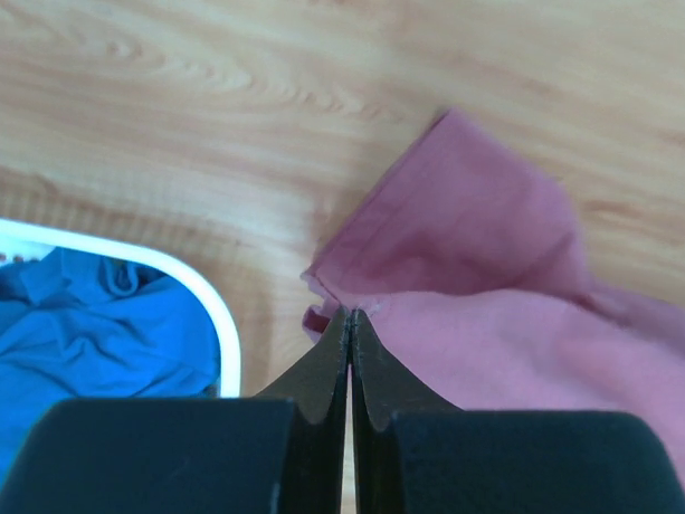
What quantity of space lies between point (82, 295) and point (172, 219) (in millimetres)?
85

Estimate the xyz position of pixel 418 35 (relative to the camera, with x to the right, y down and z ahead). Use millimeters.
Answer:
(61, -178, 347)

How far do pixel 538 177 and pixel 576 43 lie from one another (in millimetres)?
116

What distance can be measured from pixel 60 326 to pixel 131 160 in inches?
5.26

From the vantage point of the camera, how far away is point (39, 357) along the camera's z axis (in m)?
0.323

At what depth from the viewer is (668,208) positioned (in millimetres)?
387

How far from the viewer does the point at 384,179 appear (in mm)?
359

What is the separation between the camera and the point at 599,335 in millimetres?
337

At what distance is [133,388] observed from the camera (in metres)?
0.327

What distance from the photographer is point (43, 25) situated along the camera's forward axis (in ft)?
1.056

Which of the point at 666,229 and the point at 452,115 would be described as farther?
the point at 666,229

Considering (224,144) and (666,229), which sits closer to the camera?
(224,144)

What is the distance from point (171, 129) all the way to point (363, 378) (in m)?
0.311

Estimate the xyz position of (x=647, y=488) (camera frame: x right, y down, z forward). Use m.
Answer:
(0.021, 0.016, 0.029)

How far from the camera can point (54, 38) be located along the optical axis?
32.4cm

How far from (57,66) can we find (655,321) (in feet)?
1.745

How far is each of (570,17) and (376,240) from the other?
0.247 meters

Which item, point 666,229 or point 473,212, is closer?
point 473,212

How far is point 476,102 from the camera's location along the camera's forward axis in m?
0.358

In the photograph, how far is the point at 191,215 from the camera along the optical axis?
0.350 meters

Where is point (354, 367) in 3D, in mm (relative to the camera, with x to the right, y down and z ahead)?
(3, 25, 97)
